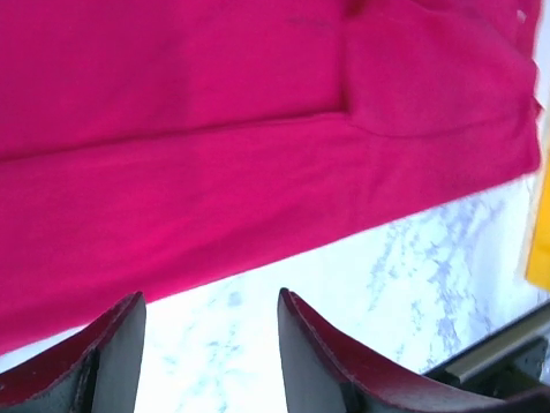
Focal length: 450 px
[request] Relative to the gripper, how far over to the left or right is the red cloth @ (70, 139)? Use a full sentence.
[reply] The off-center distance of the red cloth from the gripper centerline is 7 cm to the left.
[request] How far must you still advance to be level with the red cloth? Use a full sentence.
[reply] Depth-wise, along the approach, the red cloth lies in front of the fingers by 10 cm.
